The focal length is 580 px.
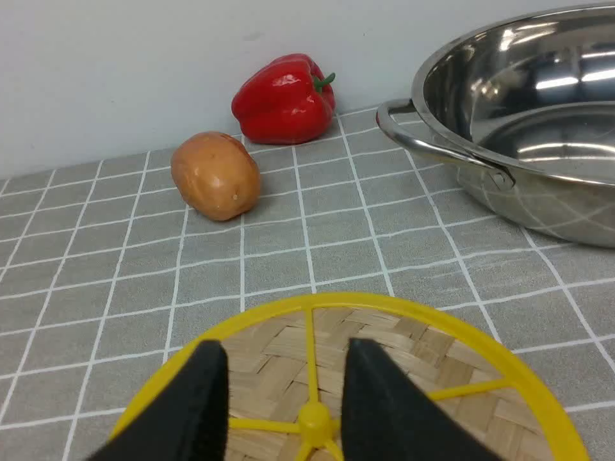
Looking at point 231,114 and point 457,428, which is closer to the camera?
point 457,428

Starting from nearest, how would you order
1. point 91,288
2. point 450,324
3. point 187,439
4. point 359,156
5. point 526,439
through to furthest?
point 187,439 < point 526,439 < point 450,324 < point 91,288 < point 359,156

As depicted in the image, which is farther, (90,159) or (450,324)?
(90,159)

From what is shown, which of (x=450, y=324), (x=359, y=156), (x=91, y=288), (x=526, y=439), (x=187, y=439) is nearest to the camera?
(x=187, y=439)

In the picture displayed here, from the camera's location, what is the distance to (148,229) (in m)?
0.418

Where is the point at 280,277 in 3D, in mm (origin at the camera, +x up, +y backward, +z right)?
(-29, -358, -17)

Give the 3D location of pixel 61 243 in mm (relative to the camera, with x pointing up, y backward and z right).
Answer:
(-10, -416, -181)

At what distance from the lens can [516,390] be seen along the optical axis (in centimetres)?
25.8

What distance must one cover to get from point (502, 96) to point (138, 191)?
0.985 ft

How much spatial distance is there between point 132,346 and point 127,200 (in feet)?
0.532

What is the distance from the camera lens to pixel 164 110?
1.666 feet

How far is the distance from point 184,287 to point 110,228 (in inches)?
4.01

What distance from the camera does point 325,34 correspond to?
49.1 cm

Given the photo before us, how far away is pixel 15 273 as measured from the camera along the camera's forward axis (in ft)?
1.293

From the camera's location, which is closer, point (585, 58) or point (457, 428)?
point (457, 428)

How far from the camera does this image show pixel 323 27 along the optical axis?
0.487 m

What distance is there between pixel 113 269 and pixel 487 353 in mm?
244

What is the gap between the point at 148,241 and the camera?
40.6cm

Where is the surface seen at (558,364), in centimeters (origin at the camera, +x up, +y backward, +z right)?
(-6.4, -28.4, 11.9)

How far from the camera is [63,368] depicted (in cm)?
31.9

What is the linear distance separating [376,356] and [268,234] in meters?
0.293

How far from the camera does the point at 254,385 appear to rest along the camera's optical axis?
0.281 meters

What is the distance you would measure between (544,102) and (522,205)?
0.560 feet
